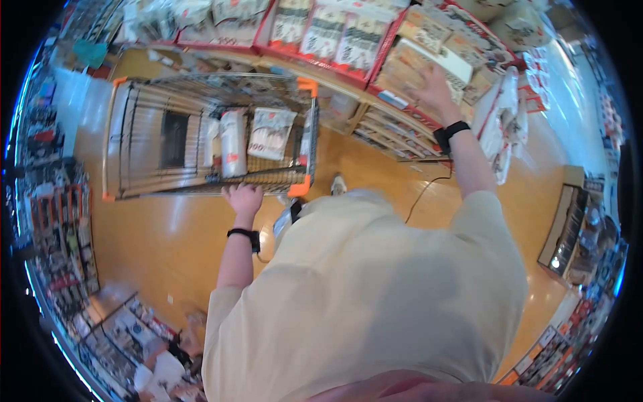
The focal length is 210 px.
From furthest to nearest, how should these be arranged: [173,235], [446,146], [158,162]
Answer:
[173,235] → [158,162] → [446,146]

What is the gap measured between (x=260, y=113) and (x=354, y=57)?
0.592m

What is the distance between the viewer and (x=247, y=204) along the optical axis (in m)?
0.558

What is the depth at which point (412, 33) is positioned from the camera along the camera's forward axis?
0.428 m

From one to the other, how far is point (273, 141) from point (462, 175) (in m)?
0.818

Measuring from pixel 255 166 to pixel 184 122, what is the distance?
45.3 centimetres

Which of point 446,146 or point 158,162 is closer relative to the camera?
point 446,146

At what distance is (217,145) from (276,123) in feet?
1.068

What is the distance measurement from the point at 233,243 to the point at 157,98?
75.7 centimetres

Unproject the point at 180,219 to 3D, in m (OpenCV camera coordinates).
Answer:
(-1.266, 0.250, 1.549)

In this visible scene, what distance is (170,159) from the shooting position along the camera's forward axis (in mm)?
771

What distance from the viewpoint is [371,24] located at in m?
0.445

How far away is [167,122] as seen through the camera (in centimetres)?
71.8

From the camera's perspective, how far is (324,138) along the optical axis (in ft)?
4.700

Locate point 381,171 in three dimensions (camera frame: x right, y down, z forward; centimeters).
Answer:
(42.3, -14.1, 137.3)

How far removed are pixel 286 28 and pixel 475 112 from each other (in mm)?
703

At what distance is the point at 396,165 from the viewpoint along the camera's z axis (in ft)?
4.337

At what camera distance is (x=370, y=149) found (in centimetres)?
136.1

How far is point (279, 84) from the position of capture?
39.96 inches

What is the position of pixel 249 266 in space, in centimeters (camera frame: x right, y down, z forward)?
(-17.1, 18.3, 45.8)

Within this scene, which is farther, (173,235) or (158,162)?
(173,235)

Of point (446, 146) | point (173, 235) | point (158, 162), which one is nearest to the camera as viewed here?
point (446, 146)
